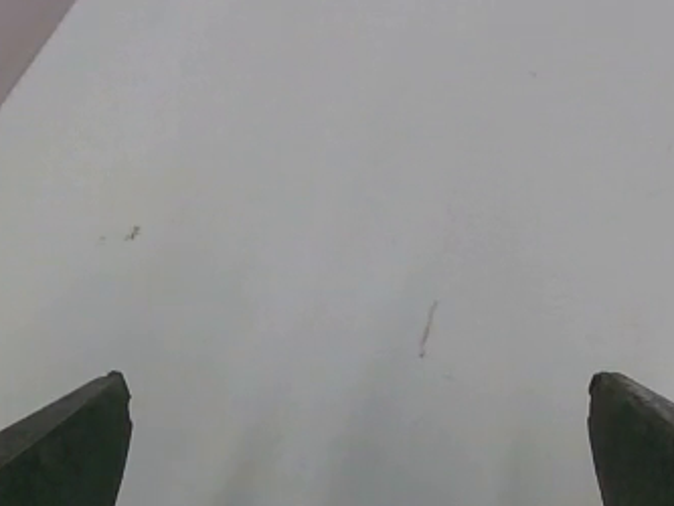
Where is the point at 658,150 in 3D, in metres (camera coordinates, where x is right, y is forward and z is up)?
(0.141, 0.344, 0.045)

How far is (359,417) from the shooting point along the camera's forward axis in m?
0.293

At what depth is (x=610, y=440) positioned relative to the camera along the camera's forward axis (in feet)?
0.441

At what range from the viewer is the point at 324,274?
0.329m

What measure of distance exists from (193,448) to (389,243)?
0.115 meters

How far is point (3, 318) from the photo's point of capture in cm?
33.6

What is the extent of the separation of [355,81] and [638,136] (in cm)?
13.4

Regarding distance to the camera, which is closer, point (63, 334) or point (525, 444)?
point (525, 444)

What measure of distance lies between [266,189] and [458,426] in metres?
0.138

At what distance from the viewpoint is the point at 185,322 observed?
12.79 inches

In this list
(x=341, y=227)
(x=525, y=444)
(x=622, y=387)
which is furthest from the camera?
(x=341, y=227)

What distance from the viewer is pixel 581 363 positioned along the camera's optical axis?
11.58 inches

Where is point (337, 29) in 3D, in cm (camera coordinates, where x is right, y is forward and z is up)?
(0.0, 40.8, 11.3)

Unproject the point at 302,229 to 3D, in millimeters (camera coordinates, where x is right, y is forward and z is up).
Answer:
(-15, 343, 10)

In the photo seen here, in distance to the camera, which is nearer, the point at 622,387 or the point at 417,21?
the point at 622,387

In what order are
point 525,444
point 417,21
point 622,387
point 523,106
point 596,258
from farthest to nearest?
point 417,21 > point 523,106 > point 596,258 > point 525,444 > point 622,387

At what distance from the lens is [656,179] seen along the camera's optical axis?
33.6 cm

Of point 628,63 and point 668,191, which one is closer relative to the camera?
point 668,191

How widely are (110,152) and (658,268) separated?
251mm

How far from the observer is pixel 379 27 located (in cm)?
40.5

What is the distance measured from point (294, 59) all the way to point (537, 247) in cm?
15.9

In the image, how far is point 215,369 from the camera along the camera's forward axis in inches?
12.27

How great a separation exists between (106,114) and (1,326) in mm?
119
